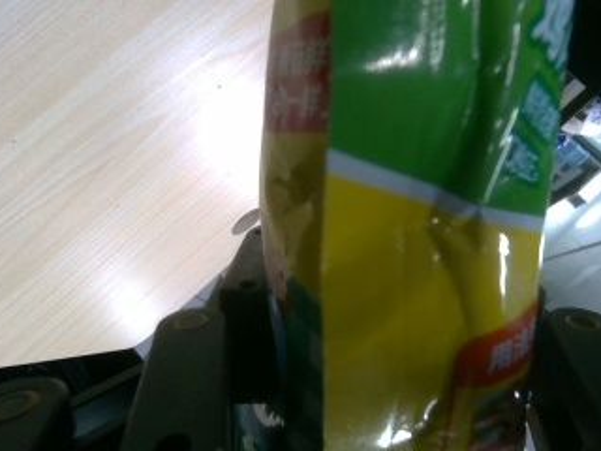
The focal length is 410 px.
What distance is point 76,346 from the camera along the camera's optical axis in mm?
322

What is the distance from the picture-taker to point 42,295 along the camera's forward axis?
25.5cm

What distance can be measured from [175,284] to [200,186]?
11.4 centimetres

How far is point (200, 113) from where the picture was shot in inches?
9.36

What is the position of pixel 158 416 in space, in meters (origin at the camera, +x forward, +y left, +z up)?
(0.055, 0.019, -0.025)

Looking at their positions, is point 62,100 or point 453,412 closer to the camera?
point 453,412

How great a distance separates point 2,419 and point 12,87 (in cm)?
14.9

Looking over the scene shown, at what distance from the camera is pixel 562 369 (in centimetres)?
6.1

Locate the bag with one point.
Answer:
[406, 233]

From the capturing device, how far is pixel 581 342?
0.064 m

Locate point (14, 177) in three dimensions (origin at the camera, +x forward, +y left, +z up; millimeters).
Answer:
(189, 127, 21)

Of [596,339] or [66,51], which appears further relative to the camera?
[66,51]

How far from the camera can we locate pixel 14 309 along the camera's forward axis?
0.247 meters

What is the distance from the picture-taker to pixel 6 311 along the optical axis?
243mm

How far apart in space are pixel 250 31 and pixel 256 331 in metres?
0.198

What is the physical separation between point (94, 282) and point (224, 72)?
0.542 feet

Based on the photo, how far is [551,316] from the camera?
0.070m

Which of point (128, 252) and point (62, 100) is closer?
point (62, 100)
